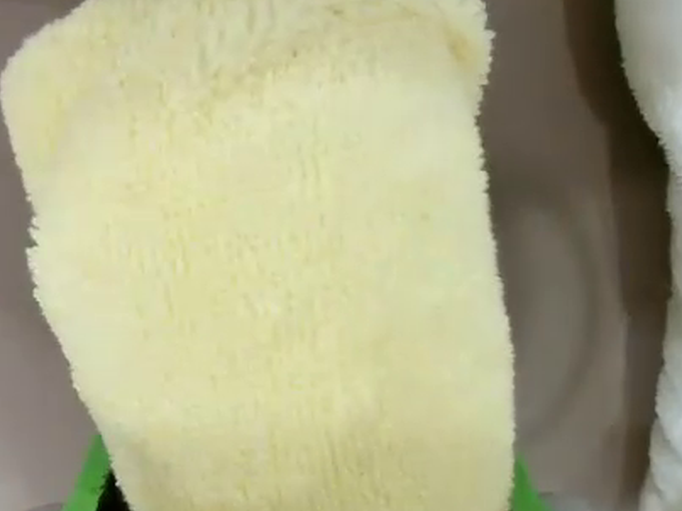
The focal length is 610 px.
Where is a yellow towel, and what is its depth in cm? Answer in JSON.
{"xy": [247, 148], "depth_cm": 7.6}
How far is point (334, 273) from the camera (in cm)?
8.1
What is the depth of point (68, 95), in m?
0.079
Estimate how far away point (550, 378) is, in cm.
16.7
